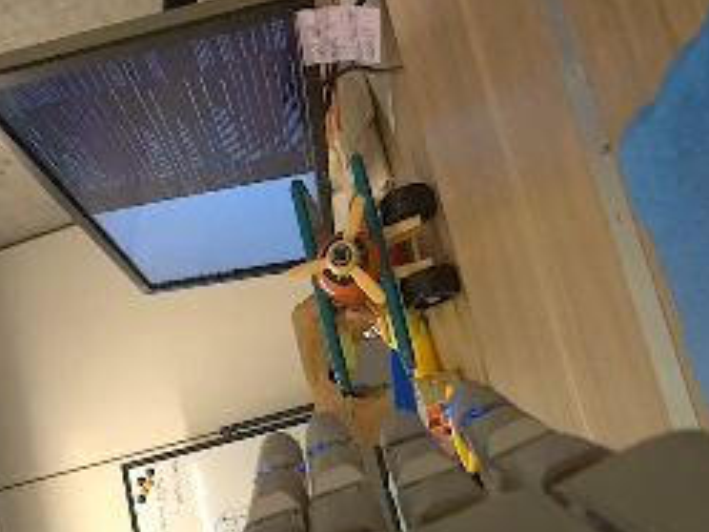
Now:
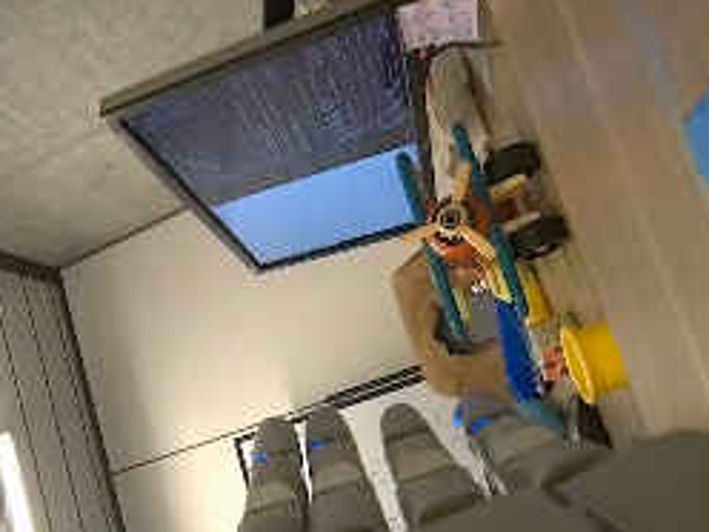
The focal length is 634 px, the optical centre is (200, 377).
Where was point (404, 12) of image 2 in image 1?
[303, 19]
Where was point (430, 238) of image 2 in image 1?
[319, 275]
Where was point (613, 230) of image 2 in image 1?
[508, 287]
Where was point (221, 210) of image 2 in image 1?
[104, 219]
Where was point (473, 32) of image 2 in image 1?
[376, 54]
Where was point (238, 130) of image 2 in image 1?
[119, 128]
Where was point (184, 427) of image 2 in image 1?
[72, 448]
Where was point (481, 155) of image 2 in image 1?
[379, 193]
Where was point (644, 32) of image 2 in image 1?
[563, 36]
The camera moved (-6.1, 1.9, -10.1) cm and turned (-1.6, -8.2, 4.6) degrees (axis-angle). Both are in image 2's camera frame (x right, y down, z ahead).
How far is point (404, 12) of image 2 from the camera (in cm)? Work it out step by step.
Match in image 1: (303, 19)
Lens distortion: small, but non-square pixels can throw off triangulation
Estimated depth ≈ 67.2 cm
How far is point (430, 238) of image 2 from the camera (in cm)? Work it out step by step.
Match in image 1: (319, 275)
Lens distortion: small, but non-square pixels can throw off triangulation
Estimated depth ≈ 79.4 cm
